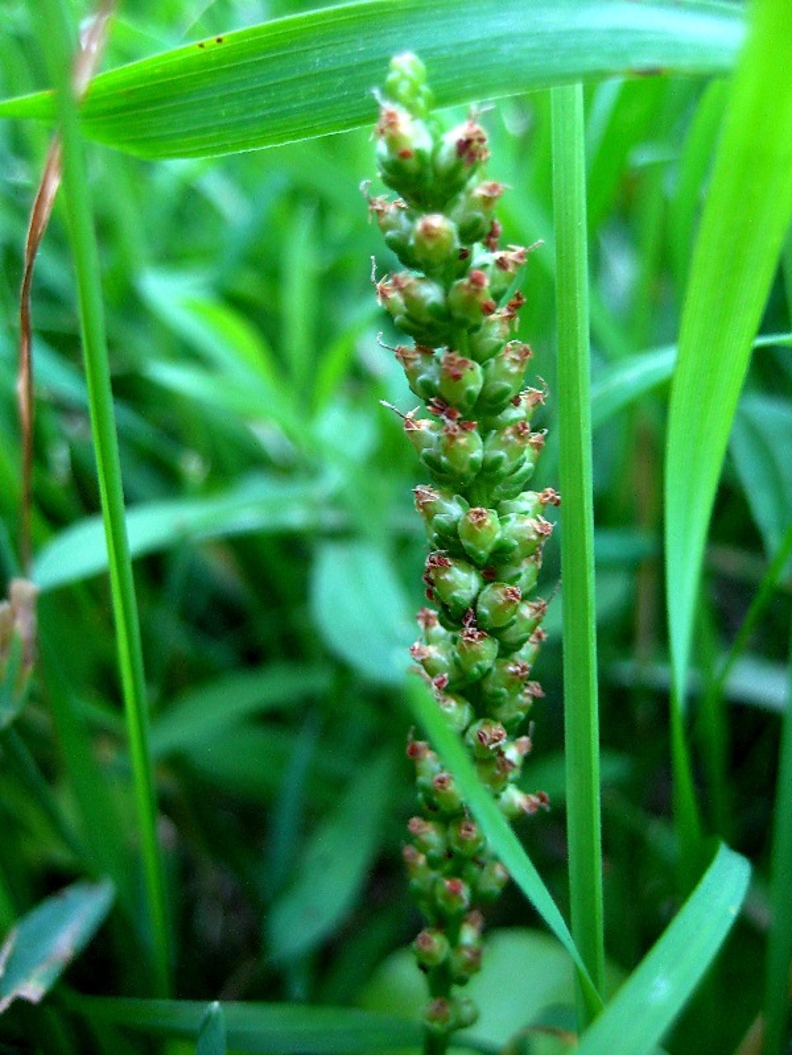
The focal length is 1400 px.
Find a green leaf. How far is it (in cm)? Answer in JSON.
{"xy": [495, 826], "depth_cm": 7.2}
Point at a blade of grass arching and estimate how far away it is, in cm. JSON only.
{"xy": [578, 540], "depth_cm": 7.7}
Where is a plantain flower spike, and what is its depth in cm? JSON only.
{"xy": [461, 513], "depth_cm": 7.8}
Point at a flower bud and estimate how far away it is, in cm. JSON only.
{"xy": [403, 150], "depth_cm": 7.2}
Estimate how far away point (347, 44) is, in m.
0.081
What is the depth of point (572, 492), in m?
0.077
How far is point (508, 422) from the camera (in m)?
0.077
